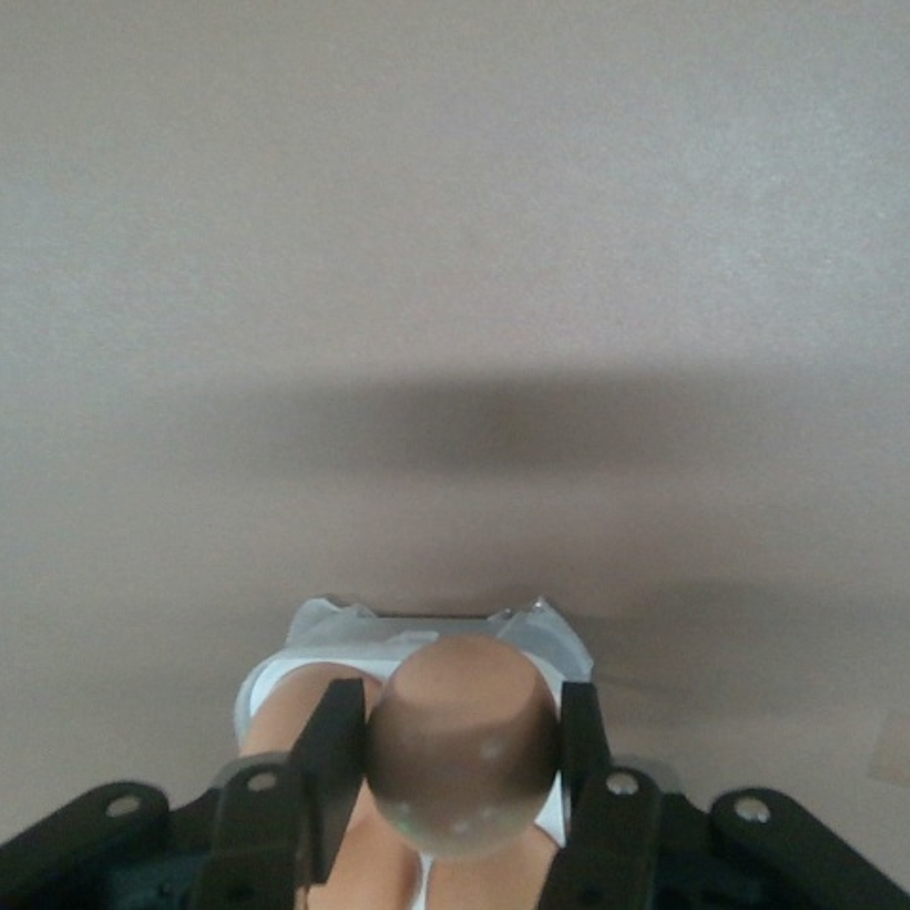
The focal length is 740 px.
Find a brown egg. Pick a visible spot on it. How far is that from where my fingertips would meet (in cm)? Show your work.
Where the fingertips would meet: pixel (466, 725), depth ≈ 16.4 cm
Brown egg: pixel (461, 728), depth ≈ 14.1 cm
Ahead = object depth - fingertip depth = 14.1 - 16.4 = -2.3 cm
Right of the fingertips ≈ 0.1 cm
Down from the fingertips ≈ -0.8 cm
Distance = sqrt(ahead^2 + right^2 + down^2) = sqrt((-2.3)^2 + 0.1^2 + (-0.8)^2) = 2.4 cm
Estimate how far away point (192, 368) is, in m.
0.231
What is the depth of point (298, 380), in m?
0.226
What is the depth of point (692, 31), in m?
0.189
